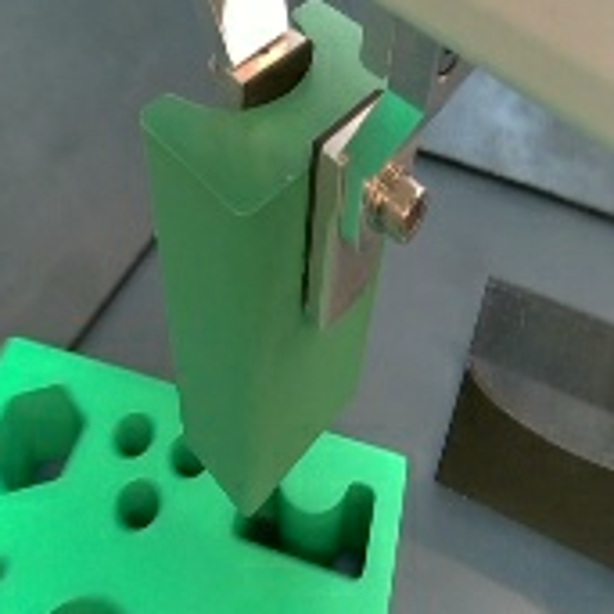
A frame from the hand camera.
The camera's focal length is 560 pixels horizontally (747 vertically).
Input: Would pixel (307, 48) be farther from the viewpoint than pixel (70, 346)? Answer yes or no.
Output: No.
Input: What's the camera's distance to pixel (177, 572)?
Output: It's 242 millimetres away.
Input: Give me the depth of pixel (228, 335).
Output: Close to 139 millimetres.
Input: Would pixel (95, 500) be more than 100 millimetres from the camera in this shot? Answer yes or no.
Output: Yes.
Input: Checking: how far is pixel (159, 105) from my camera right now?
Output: 128 millimetres.
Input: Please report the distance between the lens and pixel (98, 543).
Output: Depth: 248 millimetres.
